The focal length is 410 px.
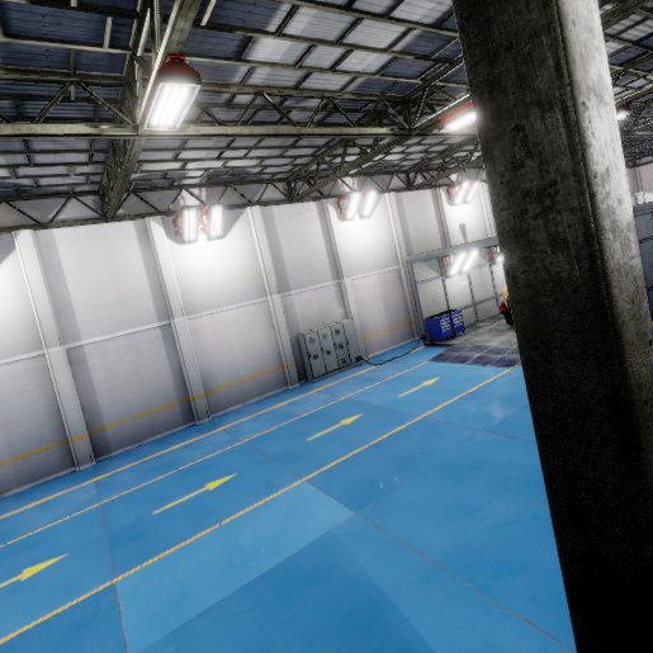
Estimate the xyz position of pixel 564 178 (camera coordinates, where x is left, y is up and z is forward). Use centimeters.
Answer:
(-97, 61, 163)

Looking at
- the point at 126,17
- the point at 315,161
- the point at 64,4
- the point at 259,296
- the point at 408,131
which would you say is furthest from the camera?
the point at 259,296

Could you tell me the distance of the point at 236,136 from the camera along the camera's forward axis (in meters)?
8.90

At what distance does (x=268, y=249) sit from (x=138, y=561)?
12140 millimetres

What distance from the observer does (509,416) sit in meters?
10.5

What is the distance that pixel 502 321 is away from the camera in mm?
20854

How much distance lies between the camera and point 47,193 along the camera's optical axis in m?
13.2

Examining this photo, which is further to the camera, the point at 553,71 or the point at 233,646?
the point at 233,646

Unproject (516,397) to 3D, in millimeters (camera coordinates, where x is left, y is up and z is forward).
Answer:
(-5340, -1964, 11565)

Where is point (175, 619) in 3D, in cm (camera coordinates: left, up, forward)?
(226, -436, 635)

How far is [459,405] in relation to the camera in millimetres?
11940

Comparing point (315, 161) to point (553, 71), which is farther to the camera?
point (315, 161)

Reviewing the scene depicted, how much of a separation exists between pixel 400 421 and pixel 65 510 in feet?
30.2

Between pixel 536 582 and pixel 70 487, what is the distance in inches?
493

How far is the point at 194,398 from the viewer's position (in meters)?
15.6

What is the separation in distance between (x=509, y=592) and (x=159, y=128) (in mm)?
8802

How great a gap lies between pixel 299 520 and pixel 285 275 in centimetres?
1162

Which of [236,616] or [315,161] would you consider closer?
[236,616]

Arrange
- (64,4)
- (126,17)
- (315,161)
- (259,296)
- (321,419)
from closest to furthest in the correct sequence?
(64,4)
(126,17)
(321,419)
(315,161)
(259,296)

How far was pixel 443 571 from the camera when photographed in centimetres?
609

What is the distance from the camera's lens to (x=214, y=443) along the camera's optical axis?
13.4 m

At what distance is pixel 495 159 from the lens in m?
1.84

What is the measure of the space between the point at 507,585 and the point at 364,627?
197 centimetres
